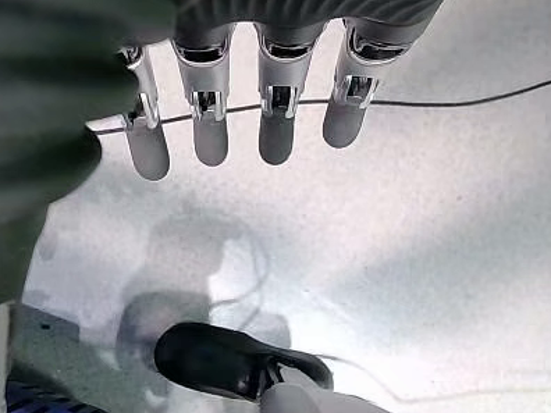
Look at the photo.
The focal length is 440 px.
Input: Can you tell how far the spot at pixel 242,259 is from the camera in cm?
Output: 50.4
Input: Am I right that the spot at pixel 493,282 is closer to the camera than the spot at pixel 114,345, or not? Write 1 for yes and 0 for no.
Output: 0
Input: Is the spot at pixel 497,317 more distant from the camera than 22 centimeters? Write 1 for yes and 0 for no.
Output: 1
